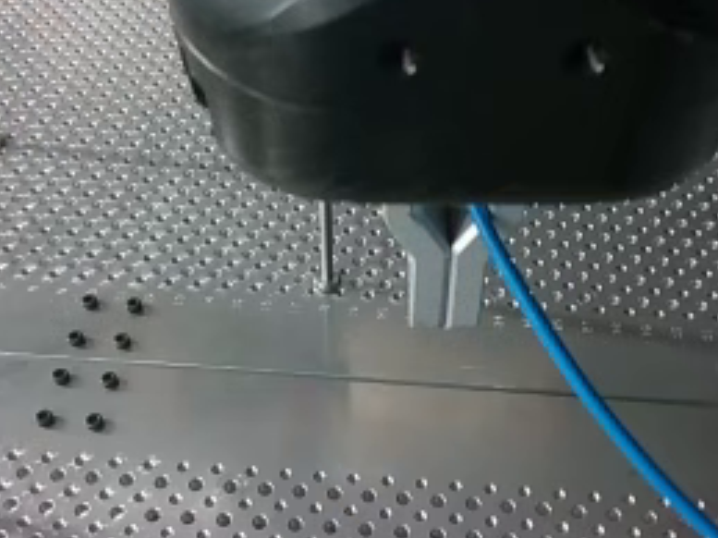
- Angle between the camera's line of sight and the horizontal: 49 degrees
